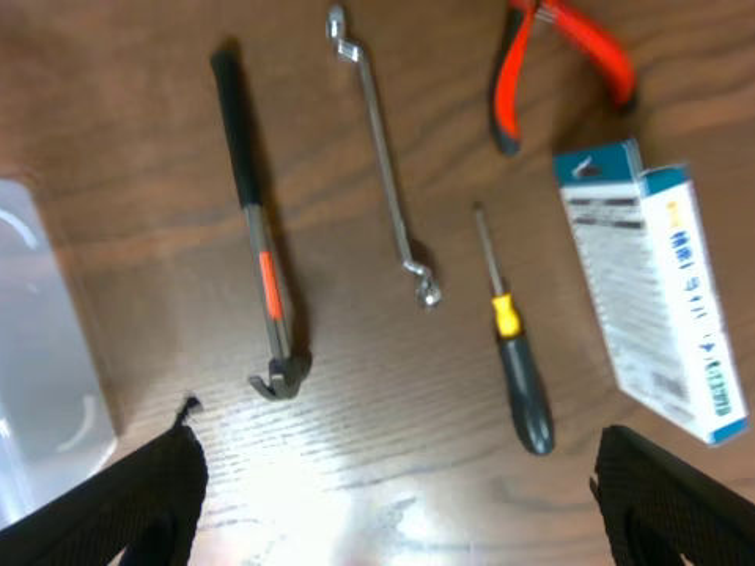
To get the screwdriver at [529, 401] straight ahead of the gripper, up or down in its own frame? down
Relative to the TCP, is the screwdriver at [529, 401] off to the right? yep
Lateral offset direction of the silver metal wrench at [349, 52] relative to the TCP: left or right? left
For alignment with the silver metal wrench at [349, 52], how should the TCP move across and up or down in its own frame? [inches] left 1.0 inches, up 2.7 inches
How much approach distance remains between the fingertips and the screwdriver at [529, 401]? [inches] ~6.6 inches
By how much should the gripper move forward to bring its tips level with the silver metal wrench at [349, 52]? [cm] ~22.3 centimeters
